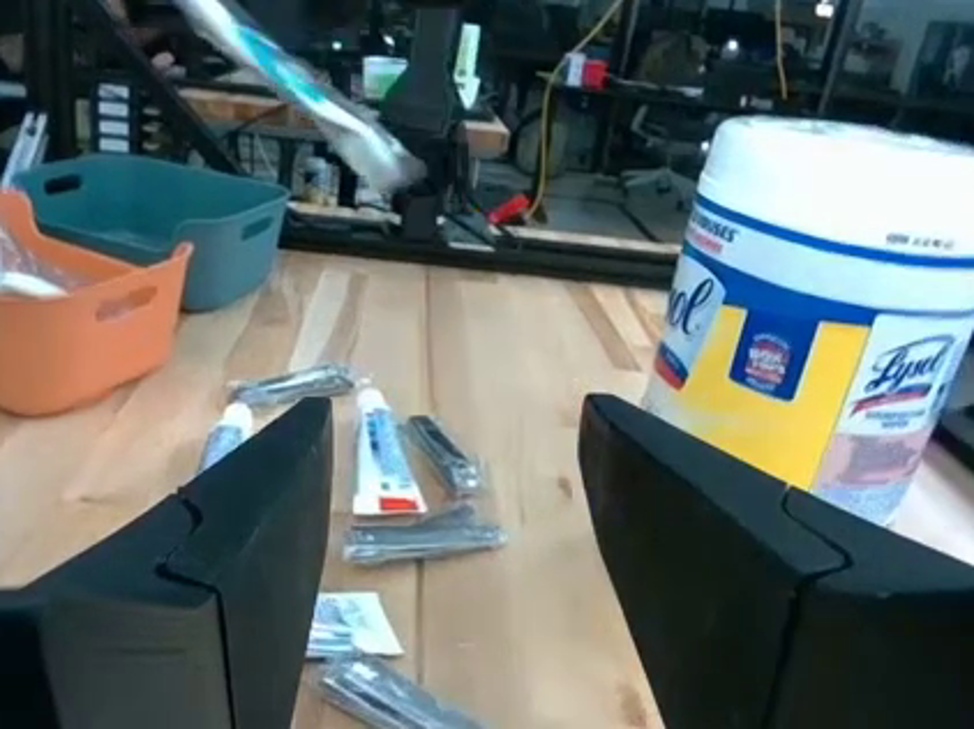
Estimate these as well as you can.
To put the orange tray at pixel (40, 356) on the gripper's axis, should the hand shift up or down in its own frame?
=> down
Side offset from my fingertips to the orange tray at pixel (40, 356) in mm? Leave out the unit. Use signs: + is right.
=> -204
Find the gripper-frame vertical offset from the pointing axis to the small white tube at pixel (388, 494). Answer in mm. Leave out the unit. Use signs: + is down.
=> 162
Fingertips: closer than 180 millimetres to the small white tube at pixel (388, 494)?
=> nope
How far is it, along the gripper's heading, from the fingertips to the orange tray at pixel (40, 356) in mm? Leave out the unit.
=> 268
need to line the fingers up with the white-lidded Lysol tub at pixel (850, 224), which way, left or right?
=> right
